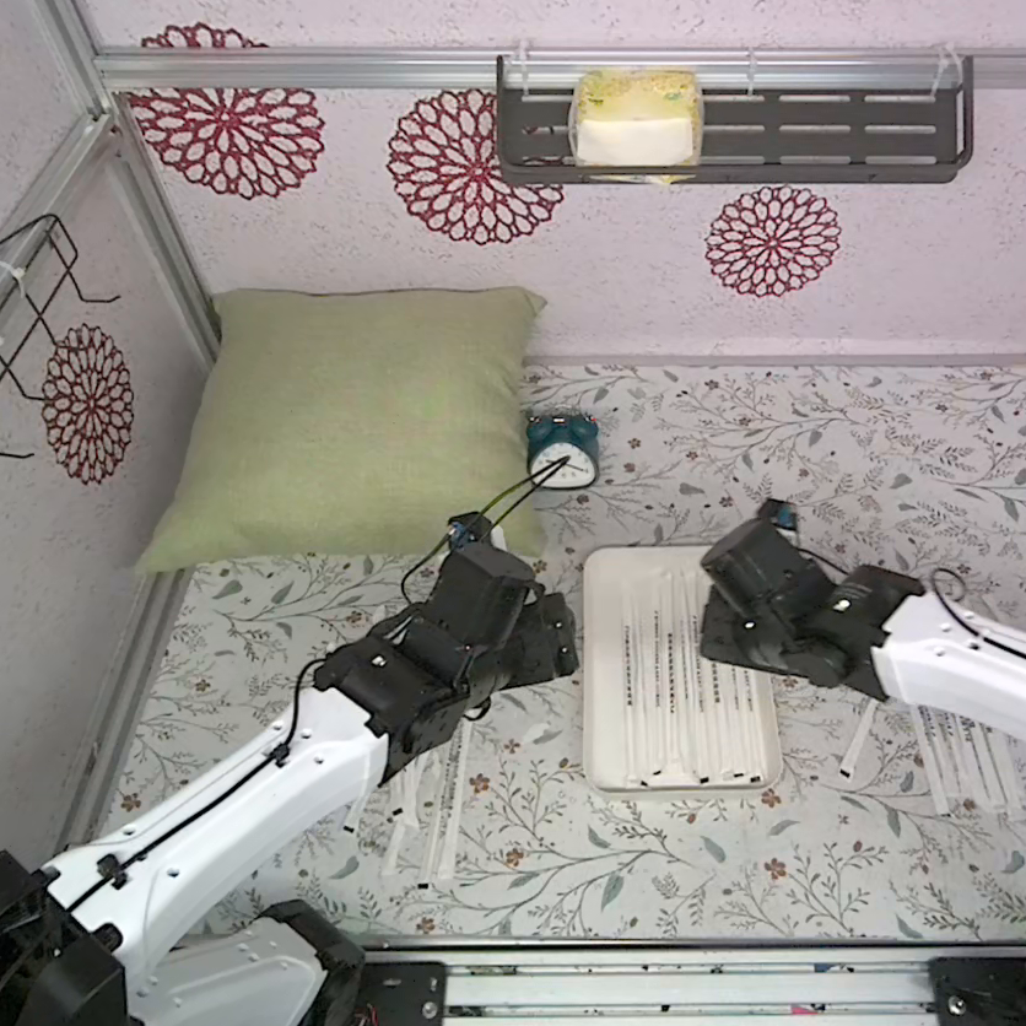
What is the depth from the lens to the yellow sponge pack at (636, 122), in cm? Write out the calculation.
Actual size ≈ 11.9 cm
Edges: (636, 64), (636, 181)
Apparent size = 181 − 64 = 117 px
Focal length ≈ 910 px
Depth = focal length × actual size / apparent size = 910 × 11.9 / 117 = 92.6 cm
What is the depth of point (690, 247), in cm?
116.1
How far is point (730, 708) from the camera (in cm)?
91.9
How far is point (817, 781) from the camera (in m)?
0.88
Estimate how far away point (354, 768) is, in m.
0.54
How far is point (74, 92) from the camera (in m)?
0.94
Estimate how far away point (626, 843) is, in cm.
84.6
